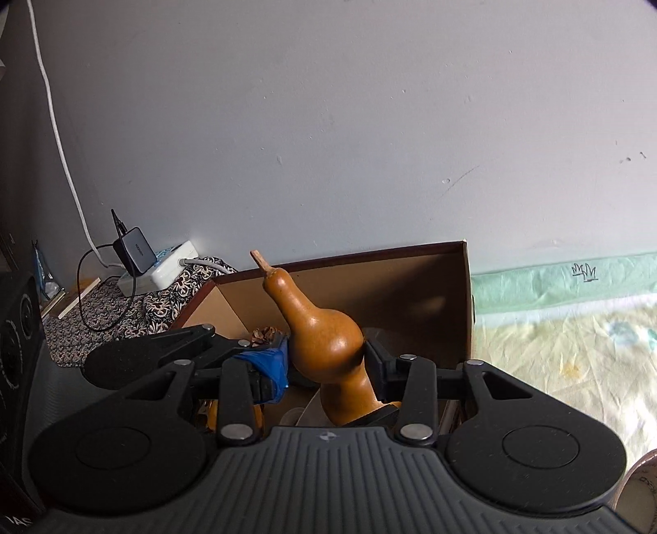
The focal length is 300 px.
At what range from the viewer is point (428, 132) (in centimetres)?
25.0

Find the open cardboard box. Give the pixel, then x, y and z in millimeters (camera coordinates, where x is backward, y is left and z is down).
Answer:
(411, 288), at (-304, -84, 21)

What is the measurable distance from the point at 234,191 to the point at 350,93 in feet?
0.63

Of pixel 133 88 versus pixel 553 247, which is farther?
pixel 133 88

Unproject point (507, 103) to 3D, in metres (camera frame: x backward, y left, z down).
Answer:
(-0.205, -0.156, -0.143)

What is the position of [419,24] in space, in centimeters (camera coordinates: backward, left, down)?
(-19.2, -7.8, -20.8)

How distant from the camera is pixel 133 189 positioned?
1.421ft

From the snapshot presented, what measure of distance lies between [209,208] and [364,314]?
251mm

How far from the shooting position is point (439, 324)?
31.6cm

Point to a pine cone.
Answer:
[265,335]

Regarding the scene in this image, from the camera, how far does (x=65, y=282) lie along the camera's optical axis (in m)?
0.87

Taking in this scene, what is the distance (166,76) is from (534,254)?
48.3 centimetres

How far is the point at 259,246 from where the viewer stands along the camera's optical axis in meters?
0.40

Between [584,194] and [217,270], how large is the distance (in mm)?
459

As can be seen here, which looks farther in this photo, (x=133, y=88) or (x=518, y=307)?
(x=133, y=88)

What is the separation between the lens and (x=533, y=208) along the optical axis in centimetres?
24.9

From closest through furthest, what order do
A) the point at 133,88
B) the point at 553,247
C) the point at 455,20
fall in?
the point at 455,20 → the point at 553,247 → the point at 133,88

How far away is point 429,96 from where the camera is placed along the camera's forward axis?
0.23 m

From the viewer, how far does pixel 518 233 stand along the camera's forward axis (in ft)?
0.88
